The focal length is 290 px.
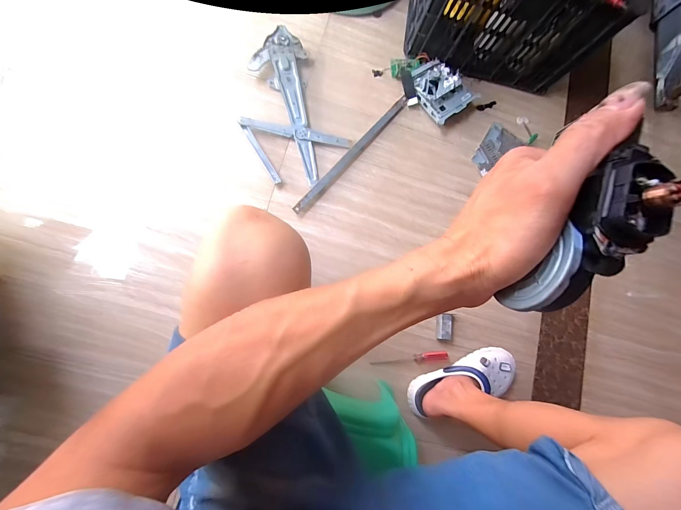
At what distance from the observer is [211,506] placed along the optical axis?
0.283 m

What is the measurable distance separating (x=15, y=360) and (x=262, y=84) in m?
0.968

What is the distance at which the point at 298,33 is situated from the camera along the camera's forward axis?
857mm

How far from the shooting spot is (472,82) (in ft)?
3.022

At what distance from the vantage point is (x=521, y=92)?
0.947m

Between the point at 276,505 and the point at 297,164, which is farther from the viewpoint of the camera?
the point at 297,164

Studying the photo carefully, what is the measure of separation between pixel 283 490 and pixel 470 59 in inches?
44.45

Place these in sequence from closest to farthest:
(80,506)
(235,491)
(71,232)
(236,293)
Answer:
1. (80,506)
2. (236,293)
3. (235,491)
4. (71,232)

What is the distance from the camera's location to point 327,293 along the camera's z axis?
18.8 cm

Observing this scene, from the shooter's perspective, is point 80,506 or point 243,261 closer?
point 80,506

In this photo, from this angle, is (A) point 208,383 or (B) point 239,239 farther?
(B) point 239,239

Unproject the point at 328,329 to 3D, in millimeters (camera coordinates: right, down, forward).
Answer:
(-7, 47, 182)

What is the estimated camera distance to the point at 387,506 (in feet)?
1.213

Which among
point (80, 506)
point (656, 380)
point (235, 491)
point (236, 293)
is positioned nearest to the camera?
point (80, 506)

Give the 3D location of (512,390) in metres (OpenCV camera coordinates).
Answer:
(0.459, 0.362, 0.779)

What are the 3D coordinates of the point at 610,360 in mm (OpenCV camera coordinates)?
(814, 319, 881)

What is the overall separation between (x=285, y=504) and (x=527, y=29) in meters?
1.110

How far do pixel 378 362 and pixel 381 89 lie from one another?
2.559 ft

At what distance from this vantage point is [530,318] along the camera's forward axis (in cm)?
83.7

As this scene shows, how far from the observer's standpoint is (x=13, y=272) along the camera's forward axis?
72.9cm

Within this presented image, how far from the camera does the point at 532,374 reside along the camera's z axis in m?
0.802

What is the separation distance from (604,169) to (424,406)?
0.671m

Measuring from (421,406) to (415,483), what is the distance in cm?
28.8
